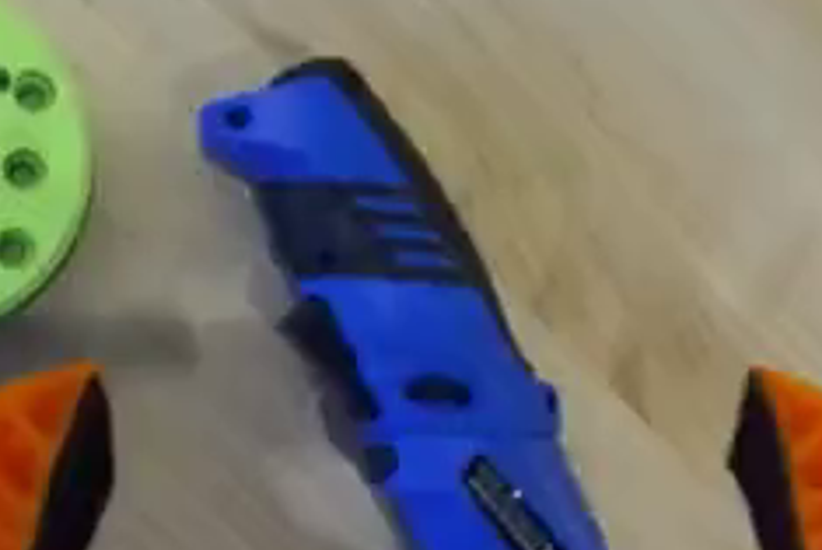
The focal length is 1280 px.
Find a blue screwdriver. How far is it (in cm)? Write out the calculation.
Pixel: (397, 324)
Edge pixels: (376, 489), (555, 393)
Span in pixels = √((555 − 376)² + (489 − 393)²) = 203 px
Real span ≈ 5.0 cm
Distance = focal length × real span / span in pixels = 1280 × 5.0 / 203 = 31.5 cm
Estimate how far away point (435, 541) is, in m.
0.310
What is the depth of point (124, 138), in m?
0.333
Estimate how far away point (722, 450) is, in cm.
39.2
